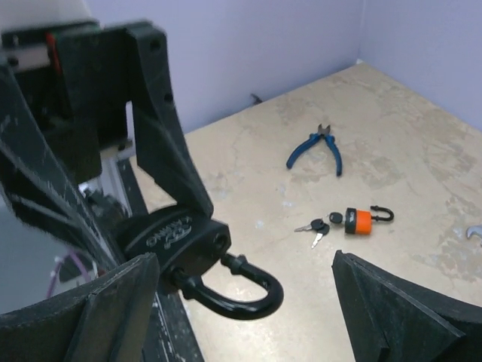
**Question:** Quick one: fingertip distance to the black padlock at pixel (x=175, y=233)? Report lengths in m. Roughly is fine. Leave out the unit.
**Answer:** 0.06

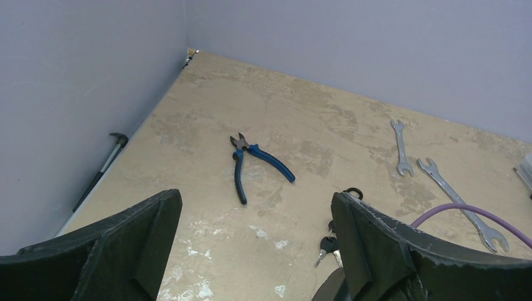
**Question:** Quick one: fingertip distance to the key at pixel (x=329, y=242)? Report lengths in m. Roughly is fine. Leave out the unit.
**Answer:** 0.34

